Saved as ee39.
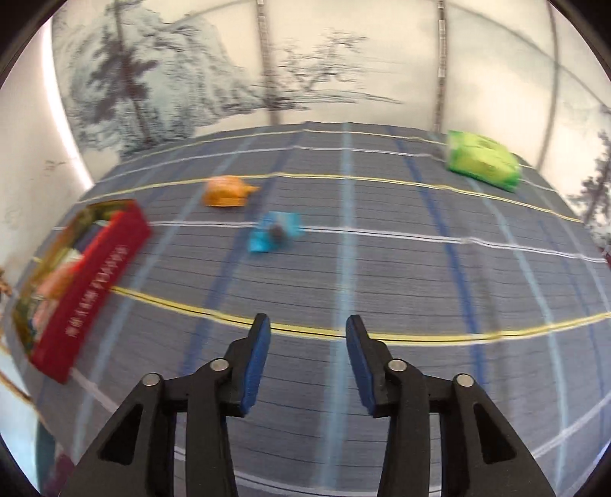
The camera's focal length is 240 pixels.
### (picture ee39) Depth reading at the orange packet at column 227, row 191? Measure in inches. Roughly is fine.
10 inches

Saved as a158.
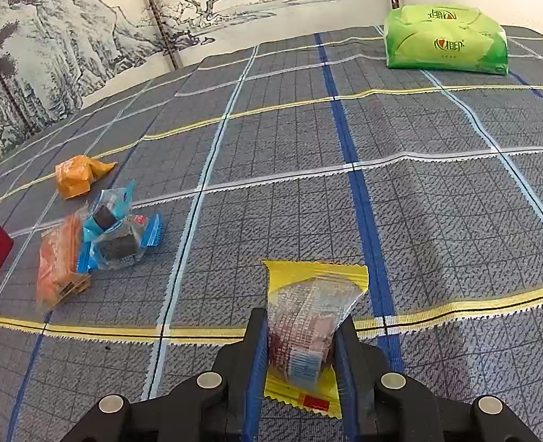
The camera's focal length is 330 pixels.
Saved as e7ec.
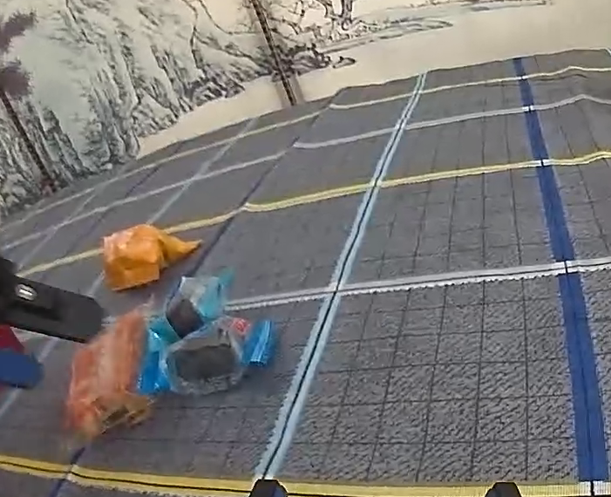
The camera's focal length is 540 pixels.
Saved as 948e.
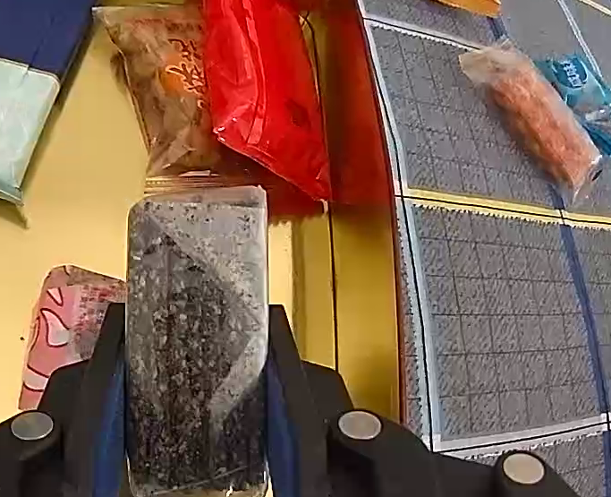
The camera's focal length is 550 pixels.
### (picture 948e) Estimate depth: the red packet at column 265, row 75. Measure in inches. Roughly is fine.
8 inches

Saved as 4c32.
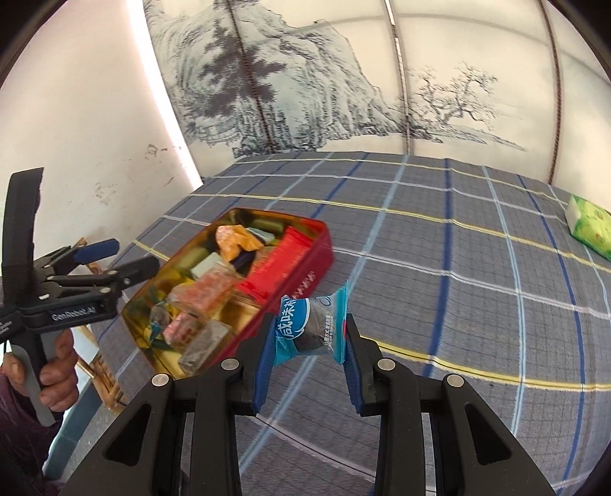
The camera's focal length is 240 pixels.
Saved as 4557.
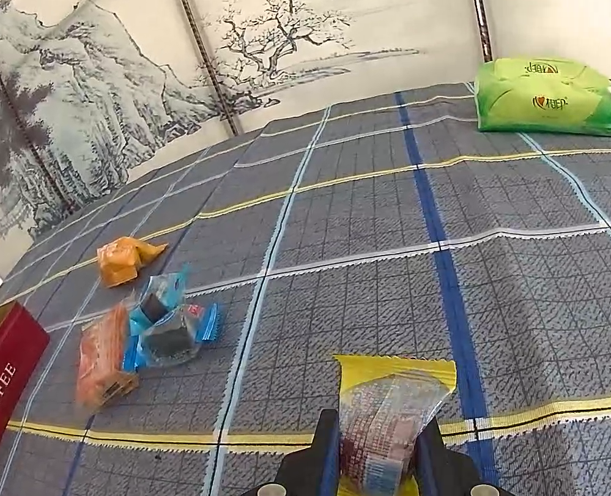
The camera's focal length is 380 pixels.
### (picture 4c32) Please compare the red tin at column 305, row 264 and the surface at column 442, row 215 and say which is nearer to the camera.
The red tin at column 305, row 264

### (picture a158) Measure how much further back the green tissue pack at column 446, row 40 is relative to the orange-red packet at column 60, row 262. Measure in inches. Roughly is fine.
3 inches

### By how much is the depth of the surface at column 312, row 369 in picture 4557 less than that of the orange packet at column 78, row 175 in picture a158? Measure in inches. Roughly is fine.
4 inches

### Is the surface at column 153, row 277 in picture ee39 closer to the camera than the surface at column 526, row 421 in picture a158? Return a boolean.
False

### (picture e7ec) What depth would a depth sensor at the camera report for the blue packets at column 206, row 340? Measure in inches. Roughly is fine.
8 inches

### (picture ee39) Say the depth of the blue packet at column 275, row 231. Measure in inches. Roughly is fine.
8 inches

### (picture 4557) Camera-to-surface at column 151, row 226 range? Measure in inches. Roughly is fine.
16 inches

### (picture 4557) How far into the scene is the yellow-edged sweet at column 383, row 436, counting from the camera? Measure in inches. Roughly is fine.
4 inches

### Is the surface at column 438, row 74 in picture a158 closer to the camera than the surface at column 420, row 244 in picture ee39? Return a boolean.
False

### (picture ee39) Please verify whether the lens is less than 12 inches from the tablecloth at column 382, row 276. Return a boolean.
True

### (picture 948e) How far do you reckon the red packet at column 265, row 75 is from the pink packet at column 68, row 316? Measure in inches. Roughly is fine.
4 inches

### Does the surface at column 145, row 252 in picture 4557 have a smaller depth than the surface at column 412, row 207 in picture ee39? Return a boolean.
False

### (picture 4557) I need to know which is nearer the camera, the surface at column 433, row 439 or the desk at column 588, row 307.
The surface at column 433, row 439

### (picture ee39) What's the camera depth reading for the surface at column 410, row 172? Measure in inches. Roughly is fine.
12 inches

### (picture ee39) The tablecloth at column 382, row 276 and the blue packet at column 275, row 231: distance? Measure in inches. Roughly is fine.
4 inches

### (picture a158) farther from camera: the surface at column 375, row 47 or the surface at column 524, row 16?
The surface at column 524, row 16

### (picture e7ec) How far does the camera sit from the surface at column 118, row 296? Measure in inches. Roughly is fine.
14 inches

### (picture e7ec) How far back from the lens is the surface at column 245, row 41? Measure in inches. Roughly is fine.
29 inches

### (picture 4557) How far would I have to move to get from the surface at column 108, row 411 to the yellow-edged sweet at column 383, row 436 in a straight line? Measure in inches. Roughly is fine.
7 inches

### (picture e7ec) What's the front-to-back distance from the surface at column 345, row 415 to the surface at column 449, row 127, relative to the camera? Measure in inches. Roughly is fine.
8 inches

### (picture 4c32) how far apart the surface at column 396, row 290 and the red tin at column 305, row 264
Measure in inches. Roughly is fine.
4 inches

